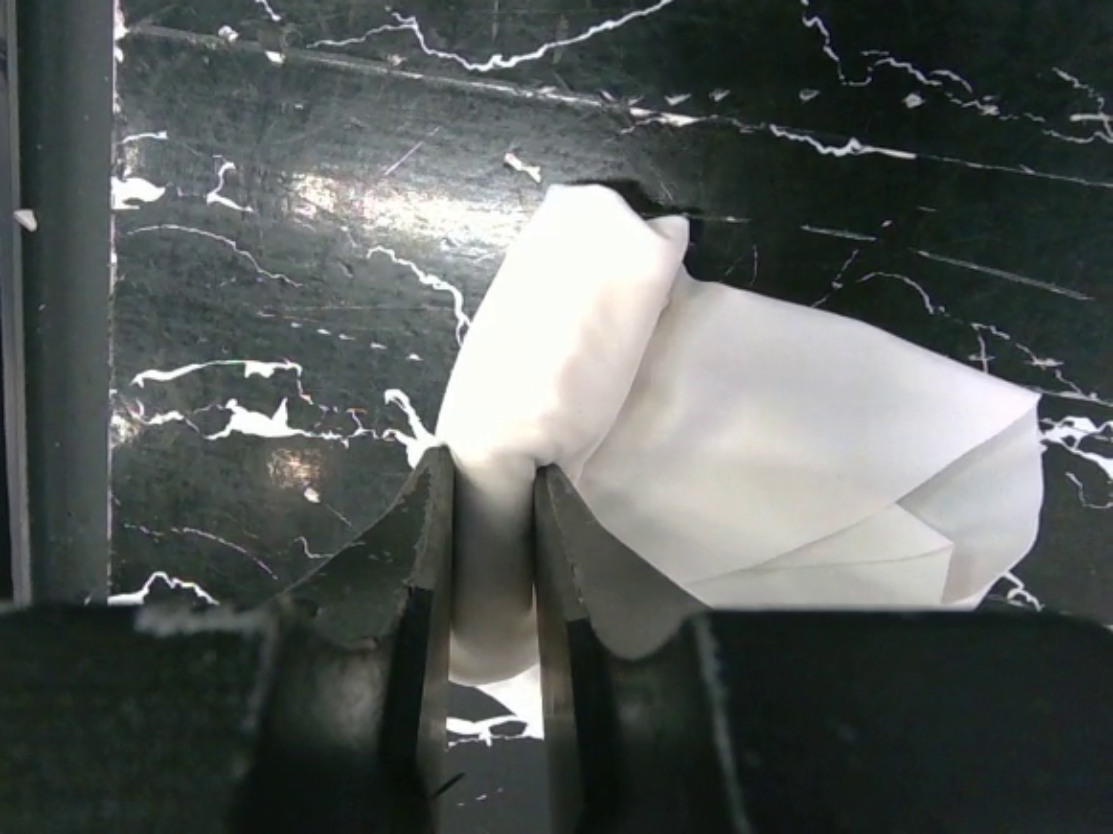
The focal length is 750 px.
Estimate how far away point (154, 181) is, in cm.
16.1
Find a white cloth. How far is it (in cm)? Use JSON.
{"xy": [788, 455], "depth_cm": 14.1}
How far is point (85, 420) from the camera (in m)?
0.20
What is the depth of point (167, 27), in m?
0.15
